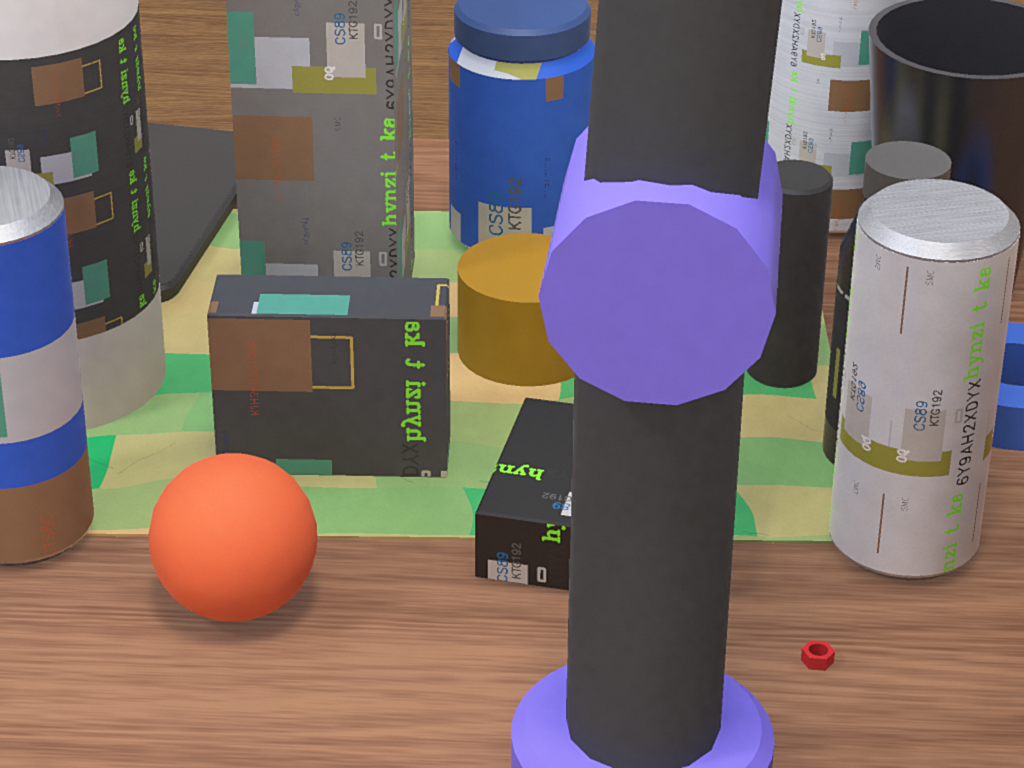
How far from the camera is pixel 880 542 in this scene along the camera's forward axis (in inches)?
33.89

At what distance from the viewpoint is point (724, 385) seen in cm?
64.7

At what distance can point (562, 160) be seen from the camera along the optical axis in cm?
103.5

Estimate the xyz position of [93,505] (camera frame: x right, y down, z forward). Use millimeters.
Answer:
(-150, 44, 894)

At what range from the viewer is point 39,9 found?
85.7 centimetres

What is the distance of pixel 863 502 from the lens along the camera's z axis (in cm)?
85.8

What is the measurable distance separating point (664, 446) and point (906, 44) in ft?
1.33

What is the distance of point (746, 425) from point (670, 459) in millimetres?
286

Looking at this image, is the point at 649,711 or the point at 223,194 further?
the point at 223,194

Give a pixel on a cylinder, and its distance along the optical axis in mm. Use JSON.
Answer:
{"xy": [798, 277], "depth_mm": 950}

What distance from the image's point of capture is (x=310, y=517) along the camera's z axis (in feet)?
2.74

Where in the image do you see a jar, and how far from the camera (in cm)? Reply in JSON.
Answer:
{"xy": [514, 112], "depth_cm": 101.8}

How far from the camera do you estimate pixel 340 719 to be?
806 mm

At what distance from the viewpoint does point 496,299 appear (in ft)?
3.15

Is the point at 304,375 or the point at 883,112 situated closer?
the point at 304,375

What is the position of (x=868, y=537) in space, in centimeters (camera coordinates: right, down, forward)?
(12.3, 5.3, 86.3)

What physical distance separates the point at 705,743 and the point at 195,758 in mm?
166

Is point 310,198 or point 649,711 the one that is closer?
point 649,711

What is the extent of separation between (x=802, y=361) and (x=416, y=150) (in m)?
0.26
